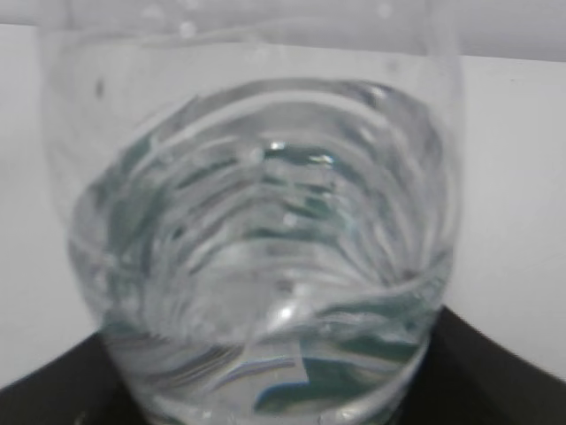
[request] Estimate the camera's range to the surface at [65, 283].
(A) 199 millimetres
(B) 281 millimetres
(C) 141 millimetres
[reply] (A) 199 millimetres
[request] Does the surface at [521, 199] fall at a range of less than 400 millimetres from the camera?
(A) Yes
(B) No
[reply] (A) Yes
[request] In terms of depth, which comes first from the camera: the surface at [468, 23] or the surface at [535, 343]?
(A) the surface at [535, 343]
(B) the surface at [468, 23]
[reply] (A) the surface at [535, 343]
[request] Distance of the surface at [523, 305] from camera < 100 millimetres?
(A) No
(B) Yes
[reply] (A) No
